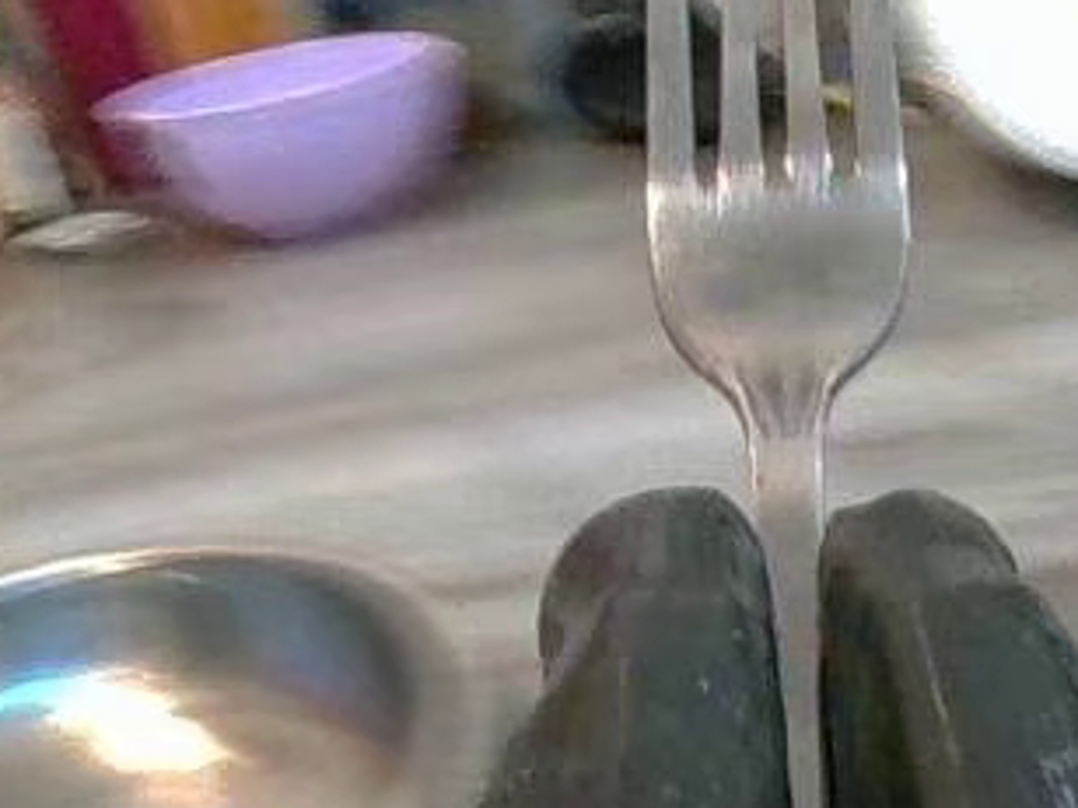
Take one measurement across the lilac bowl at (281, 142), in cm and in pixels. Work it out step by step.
Physical size ~ 13.1 cm
Edges: (160, 173), (463, 98)
Size in the image = sqrt((463 - 160)**2 + (173 - 98)**2) = 312 px
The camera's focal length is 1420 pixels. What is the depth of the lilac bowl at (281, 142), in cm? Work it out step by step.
Depth = focal length * physical size / size in the image = 1420 * 13.1 / 312 = 59.6 cm
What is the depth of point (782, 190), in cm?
12.0
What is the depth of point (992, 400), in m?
0.344
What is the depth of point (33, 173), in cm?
65.2
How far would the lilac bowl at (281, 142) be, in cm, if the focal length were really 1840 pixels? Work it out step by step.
Depth = focal length * physical size / size in the image = 1840 * 13.1 / 312 = 77.3 cm
